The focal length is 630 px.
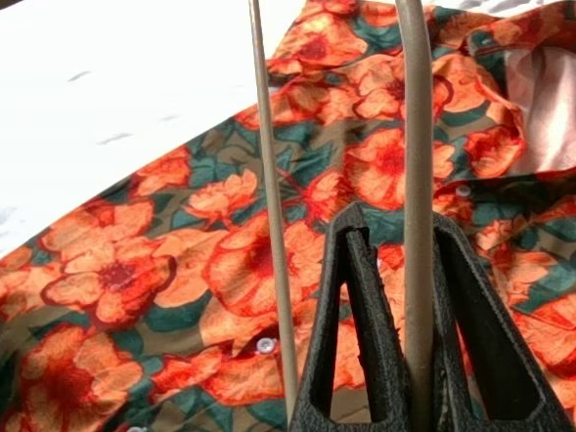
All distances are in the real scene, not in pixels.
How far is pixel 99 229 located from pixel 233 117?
0.169 meters

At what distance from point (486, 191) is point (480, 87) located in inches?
5.77

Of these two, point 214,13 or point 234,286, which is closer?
point 234,286

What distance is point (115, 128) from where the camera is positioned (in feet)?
2.205

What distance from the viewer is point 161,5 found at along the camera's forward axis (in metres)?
0.800

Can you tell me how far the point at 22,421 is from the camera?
0.481m

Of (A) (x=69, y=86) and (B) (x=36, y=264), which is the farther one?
(A) (x=69, y=86)

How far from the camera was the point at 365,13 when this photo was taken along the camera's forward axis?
2.403 ft

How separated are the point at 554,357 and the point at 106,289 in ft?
1.144

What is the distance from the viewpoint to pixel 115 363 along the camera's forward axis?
46.6 centimetres

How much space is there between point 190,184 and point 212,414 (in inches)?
9.27

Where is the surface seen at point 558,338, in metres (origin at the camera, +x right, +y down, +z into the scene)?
(0.190, 0.086, 0.418)

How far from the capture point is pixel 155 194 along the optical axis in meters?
0.592

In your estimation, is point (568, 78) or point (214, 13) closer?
point (568, 78)

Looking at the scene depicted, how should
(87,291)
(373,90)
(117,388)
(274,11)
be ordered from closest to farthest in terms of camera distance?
(117,388)
(87,291)
(373,90)
(274,11)

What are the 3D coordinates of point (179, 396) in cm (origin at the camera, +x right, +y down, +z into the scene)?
(-7.4, 12.6, 43.9)

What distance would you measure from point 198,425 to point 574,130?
1.319ft

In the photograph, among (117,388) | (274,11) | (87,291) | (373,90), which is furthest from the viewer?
(274,11)

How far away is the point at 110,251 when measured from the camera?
555 millimetres

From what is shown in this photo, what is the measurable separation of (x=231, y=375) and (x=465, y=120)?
1.063 feet

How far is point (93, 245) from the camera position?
1.843ft

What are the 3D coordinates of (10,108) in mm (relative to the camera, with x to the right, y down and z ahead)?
(-307, -120, 740)

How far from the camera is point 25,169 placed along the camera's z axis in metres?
0.659
